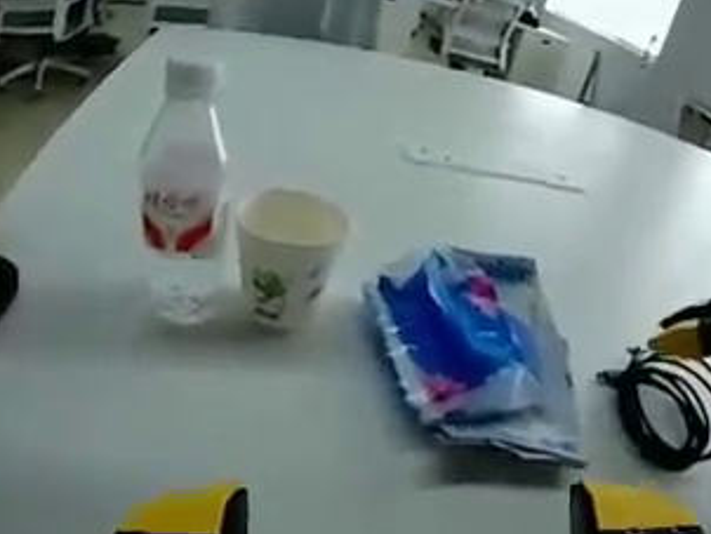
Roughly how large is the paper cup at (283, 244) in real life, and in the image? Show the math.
True size ≈ 8.9 cm
Endpoints: (252, 313), (307, 194)
Size in the image = √((307 − 252)² + (313 − 194)²) = 131 px
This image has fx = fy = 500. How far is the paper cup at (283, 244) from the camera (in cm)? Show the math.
Distance from the camera = focal length × true size / size in the image = 500 × 8.9 / 131 = 34.0 cm
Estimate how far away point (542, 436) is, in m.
0.310
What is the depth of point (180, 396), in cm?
27.0
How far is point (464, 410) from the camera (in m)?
0.293
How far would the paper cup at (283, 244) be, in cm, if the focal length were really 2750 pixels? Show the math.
Distance from the camera = focal length × true size / size in the image = 2750 × 8.9 / 131 = 186.8 cm
